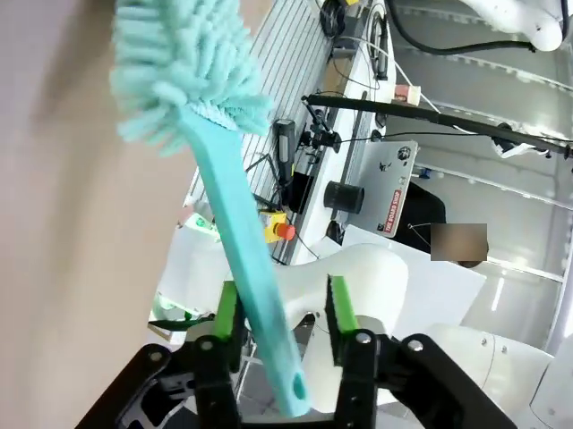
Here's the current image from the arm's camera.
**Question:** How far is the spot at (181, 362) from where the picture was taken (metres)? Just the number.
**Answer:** 0.098

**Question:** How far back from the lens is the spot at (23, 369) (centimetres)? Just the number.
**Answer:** 20.4

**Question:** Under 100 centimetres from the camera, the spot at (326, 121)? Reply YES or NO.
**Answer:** YES

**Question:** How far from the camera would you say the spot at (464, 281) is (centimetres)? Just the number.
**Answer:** 66.8

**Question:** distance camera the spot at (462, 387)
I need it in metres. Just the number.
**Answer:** 0.080

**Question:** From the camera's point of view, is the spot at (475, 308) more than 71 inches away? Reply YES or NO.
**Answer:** YES

